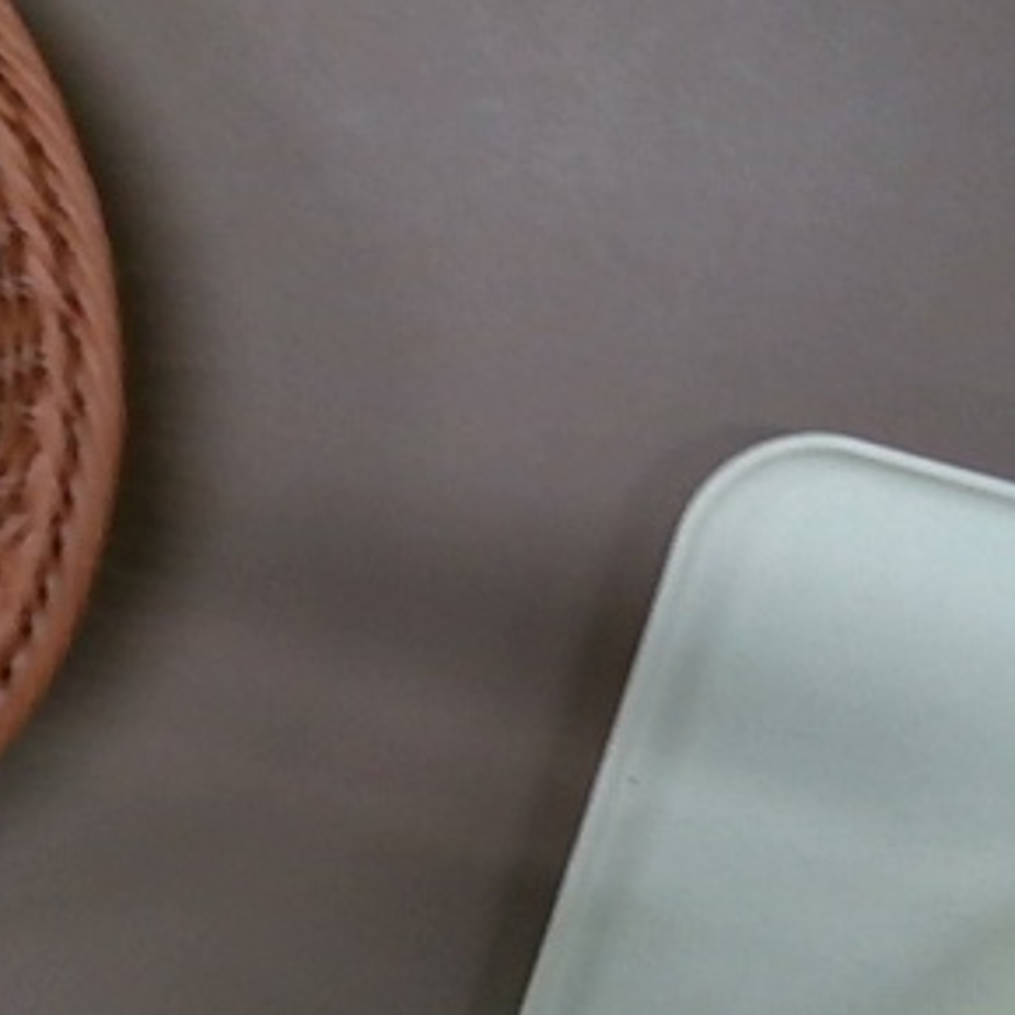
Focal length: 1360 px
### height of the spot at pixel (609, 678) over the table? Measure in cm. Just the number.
0.0

